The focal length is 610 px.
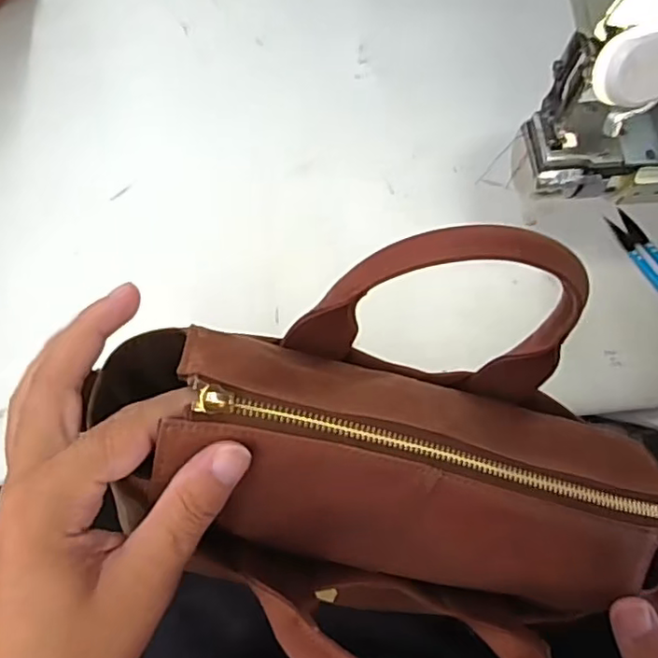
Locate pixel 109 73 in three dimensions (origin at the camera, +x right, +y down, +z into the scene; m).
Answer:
(-0.183, -0.211, 0.519)

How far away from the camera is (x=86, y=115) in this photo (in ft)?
1.65

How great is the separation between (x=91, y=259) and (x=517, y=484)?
1.137 feet

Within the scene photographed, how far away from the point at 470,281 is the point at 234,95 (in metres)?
0.25

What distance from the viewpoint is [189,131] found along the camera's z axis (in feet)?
1.66

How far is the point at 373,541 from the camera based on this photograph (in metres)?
0.28

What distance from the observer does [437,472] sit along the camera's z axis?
0.840 ft

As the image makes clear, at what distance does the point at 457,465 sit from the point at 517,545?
0.06 meters

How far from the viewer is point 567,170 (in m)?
0.36

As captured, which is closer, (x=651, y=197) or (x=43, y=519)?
(x=43, y=519)

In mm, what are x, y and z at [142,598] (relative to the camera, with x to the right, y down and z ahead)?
(-68, 98, 213)

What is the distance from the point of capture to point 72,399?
240mm

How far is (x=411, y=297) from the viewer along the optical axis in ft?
1.61

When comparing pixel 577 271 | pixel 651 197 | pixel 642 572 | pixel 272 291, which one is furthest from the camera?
pixel 272 291

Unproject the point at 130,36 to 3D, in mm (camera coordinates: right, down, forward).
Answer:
(-171, -249, 538)

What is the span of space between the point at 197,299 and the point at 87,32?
277 mm

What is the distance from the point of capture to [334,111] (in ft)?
1.71

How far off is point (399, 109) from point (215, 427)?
0.38 meters

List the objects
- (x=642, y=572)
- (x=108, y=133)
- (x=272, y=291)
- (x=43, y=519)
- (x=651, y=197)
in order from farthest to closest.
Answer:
1. (x=108, y=133)
2. (x=272, y=291)
3. (x=651, y=197)
4. (x=642, y=572)
5. (x=43, y=519)

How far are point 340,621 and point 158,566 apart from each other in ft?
1.31

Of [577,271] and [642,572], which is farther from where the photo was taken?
[642,572]

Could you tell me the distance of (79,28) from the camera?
1.771 feet
